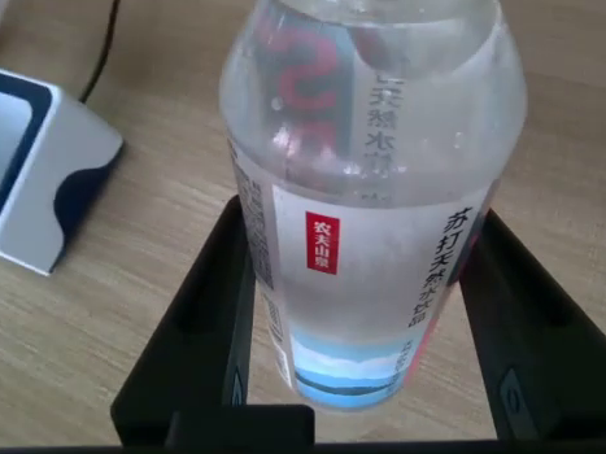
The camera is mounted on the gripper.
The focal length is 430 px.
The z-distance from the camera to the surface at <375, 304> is 9.6 cm.
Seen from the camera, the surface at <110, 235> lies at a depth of 31.3 cm.
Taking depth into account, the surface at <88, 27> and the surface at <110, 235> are 21.8 cm apart.
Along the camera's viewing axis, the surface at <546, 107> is 30.6 cm out.
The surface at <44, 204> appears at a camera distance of 27.8 cm.
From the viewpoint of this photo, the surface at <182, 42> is 37.6 cm away.
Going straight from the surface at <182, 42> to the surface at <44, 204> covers 18.9 cm.
